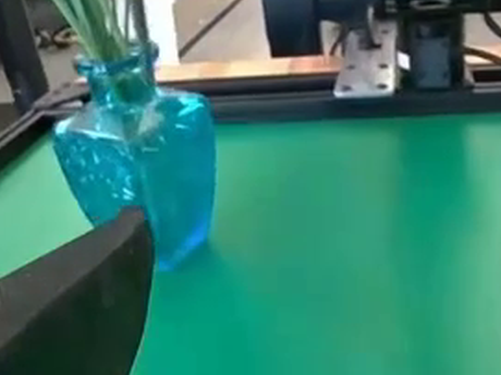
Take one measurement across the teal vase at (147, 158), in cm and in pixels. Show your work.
Physical span ≈ 8.5 cm
Opposite edges: (58, 158), (215, 158)
Apparent span = 215 - 58 = 157 px
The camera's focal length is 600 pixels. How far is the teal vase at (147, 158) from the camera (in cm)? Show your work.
Distance = focal length × physical span / apparent span = 600 × 8.5 / 157 = 32.5 cm
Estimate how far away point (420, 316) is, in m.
0.29
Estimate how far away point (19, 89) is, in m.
2.29
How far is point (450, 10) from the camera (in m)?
0.47
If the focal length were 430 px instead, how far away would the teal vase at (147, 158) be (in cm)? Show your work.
Distance = focal length × physical span / apparent span = 430 × 8.5 / 157 = 23.3 cm
